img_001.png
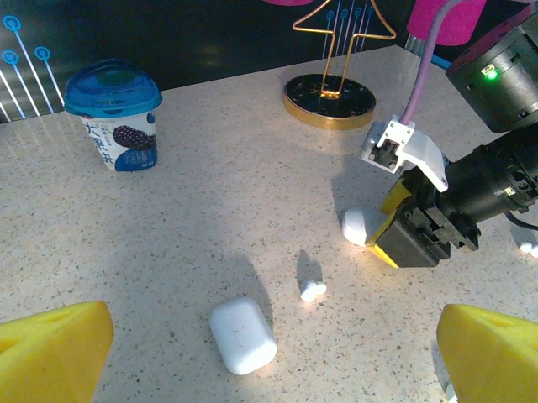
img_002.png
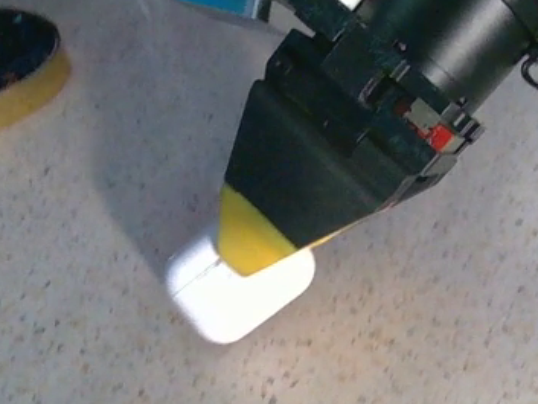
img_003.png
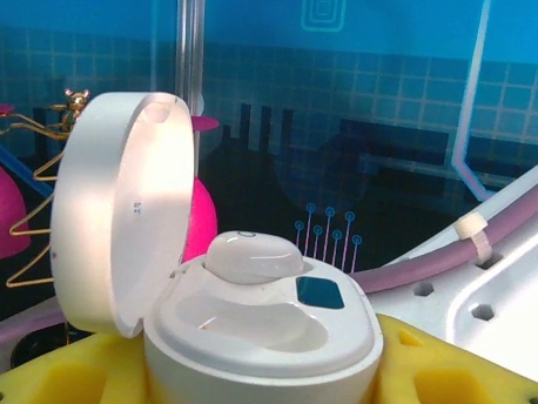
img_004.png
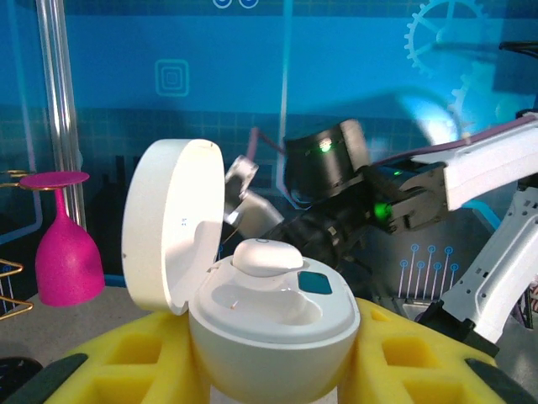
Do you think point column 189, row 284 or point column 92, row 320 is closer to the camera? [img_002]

point column 189, row 284

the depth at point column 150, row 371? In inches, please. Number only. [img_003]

2.8

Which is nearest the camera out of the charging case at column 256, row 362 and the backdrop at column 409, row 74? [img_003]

charging case

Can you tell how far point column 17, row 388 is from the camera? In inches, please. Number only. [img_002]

10.1

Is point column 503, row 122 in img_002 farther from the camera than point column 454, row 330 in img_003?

yes

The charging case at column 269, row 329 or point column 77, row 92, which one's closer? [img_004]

charging case at column 269, row 329

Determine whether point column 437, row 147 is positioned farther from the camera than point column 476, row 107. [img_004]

no

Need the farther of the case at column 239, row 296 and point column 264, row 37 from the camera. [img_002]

point column 264, row 37

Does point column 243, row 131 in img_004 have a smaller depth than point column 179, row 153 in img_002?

no

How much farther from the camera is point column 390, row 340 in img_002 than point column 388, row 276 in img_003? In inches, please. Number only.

3.9

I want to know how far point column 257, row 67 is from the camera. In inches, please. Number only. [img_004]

26.8

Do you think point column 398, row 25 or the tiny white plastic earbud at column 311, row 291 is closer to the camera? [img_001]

tiny white plastic earbud at column 311, row 291

